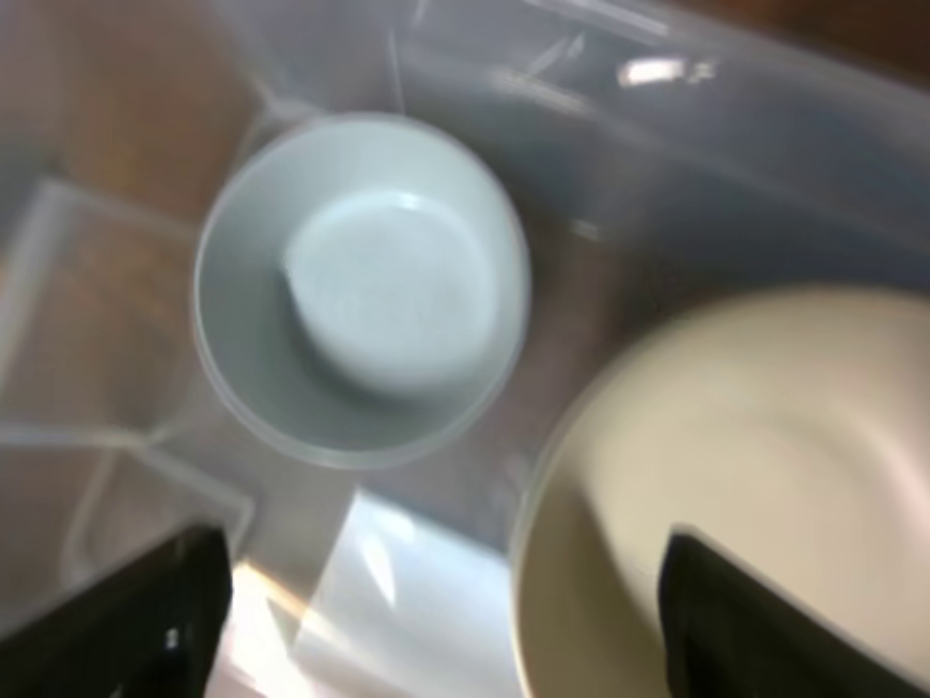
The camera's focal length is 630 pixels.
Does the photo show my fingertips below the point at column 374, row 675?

No.

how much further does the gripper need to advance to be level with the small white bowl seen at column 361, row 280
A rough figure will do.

Something like 19 centimeters.

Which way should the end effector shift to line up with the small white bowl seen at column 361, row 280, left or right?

Looks like left.

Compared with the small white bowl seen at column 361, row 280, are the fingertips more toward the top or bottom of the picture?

The fingertips are closer to the bottom edge than the small white bowl seen at column 361, row 280.

